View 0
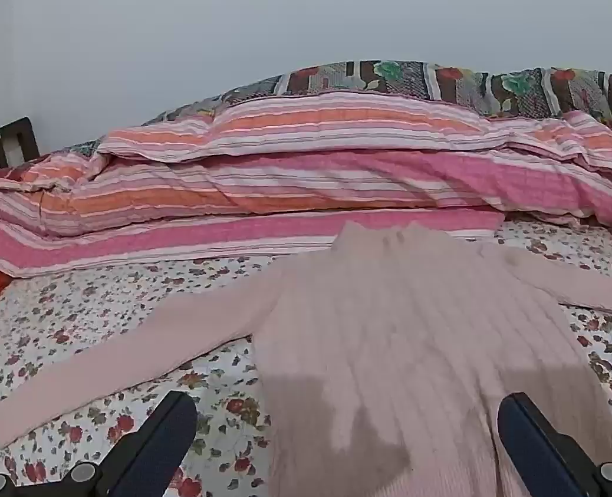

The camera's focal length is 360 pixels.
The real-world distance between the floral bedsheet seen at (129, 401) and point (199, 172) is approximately 42cm.
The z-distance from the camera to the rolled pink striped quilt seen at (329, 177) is 60cm.
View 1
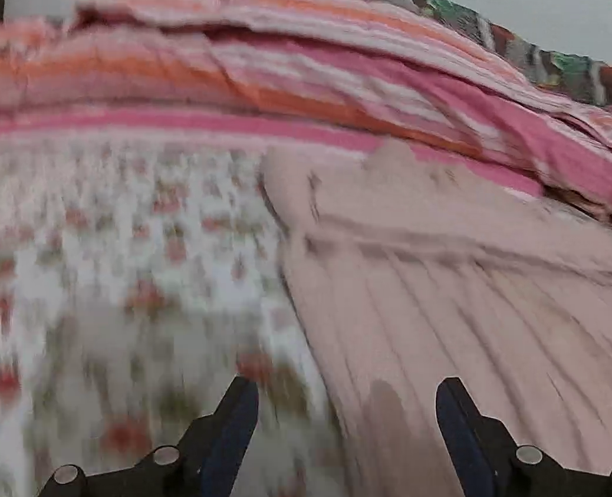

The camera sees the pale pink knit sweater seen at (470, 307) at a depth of 20cm.
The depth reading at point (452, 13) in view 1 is 51cm.
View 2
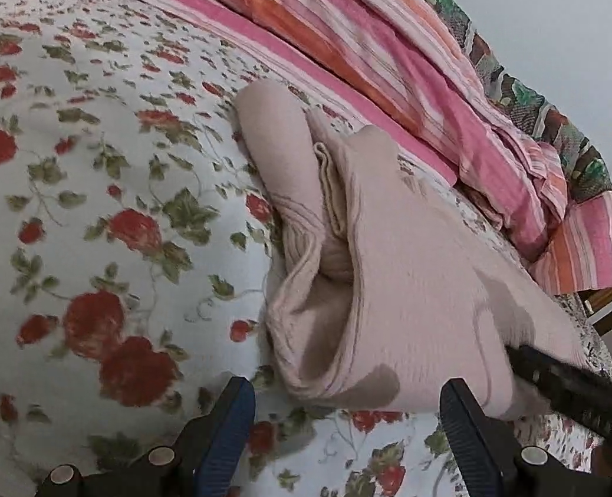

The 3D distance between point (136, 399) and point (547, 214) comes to 85cm.
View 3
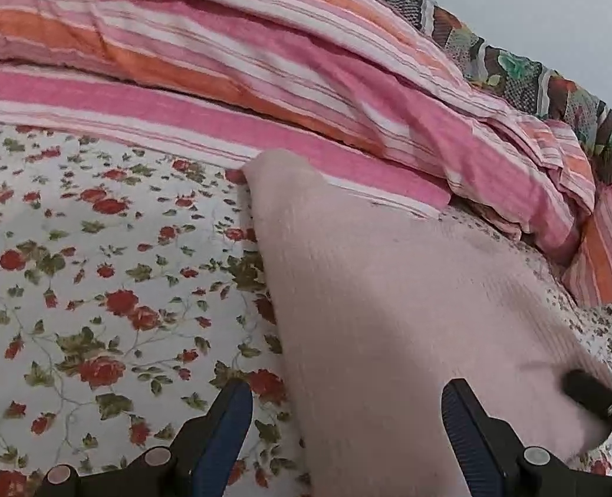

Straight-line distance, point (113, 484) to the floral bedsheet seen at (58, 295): 13cm.
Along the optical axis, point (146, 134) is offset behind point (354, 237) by 6cm.
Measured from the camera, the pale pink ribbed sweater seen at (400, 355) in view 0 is 35cm away.
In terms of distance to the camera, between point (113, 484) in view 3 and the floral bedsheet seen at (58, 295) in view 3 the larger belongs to the floral bedsheet seen at (58, 295) in view 3.
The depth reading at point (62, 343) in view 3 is 14cm.
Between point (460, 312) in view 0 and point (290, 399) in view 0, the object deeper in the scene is point (460, 312) in view 0.
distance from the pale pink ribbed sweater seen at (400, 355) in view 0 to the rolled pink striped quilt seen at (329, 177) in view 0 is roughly 35cm
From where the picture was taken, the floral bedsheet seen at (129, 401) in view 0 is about 32cm away.
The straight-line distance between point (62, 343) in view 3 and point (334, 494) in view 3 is 14cm.
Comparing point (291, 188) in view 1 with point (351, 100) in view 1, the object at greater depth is point (351, 100) in view 1.
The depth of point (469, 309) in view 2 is 19cm.
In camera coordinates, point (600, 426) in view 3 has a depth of 15cm.
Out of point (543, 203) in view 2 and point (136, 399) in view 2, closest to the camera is point (136, 399) in view 2.
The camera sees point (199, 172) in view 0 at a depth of 63cm.
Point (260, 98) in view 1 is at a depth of 44cm.
